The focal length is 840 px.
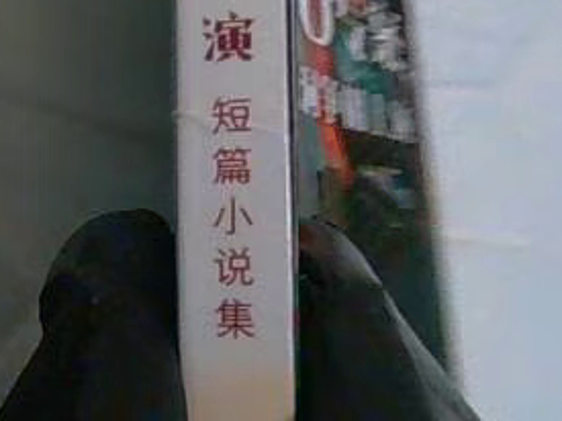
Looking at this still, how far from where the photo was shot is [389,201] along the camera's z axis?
0.17 m

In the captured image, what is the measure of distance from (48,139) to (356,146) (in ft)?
0.19

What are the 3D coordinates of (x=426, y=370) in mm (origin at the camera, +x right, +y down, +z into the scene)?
(11, 13, 70)

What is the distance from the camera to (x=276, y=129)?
7.1 cm

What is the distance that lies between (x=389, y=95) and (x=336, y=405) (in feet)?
0.37

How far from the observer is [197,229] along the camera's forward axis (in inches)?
2.77

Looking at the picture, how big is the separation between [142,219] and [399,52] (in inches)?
4.03

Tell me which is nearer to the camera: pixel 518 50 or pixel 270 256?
pixel 270 256

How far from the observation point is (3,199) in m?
0.12

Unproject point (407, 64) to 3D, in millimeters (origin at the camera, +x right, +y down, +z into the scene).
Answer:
(26, -31, 181)

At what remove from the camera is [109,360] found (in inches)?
2.61

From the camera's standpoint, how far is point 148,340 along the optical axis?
70 mm

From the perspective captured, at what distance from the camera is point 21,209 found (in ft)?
0.39

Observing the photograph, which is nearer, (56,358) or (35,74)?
(56,358)

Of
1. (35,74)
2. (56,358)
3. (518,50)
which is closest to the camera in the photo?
(56,358)

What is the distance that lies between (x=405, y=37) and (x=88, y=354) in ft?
0.43

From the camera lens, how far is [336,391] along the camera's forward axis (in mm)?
67

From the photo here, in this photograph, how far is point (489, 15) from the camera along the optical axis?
0.751 ft

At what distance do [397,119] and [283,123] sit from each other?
0.11 metres

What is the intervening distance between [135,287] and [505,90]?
0.565ft

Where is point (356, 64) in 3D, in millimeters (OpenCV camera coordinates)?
(14, -28, 163)

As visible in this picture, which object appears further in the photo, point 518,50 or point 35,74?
point 518,50

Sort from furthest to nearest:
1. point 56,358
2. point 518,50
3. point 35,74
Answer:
point 518,50, point 35,74, point 56,358
